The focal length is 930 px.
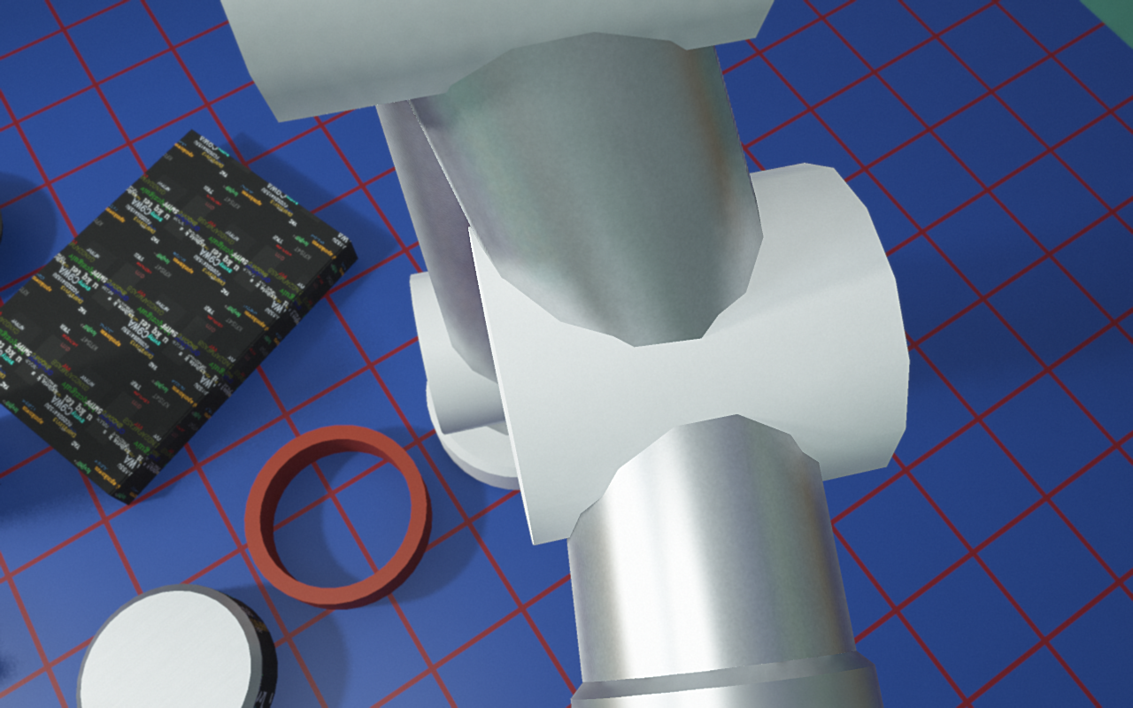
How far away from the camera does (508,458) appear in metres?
0.47

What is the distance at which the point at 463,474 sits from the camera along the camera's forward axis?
1.645ft

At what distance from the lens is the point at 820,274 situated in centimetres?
18.5

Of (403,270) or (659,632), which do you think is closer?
(659,632)

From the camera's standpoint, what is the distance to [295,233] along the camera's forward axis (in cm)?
53.0

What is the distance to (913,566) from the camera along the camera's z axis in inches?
19.08

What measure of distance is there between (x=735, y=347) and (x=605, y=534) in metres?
0.04

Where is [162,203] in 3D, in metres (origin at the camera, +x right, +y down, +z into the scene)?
(-0.233, -0.087, 0.537)

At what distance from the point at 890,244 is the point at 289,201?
13.96 inches

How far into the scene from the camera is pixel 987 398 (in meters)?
0.52

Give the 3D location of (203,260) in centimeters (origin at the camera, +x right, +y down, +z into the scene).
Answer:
(-20.4, -5.2, 52.3)

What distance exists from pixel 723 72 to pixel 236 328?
341 mm

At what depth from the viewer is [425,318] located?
0.39 m

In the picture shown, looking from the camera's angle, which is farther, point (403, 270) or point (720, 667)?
point (403, 270)

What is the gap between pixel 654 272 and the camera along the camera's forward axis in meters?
0.17

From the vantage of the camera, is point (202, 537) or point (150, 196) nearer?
point (202, 537)

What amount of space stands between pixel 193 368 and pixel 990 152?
1.608 ft
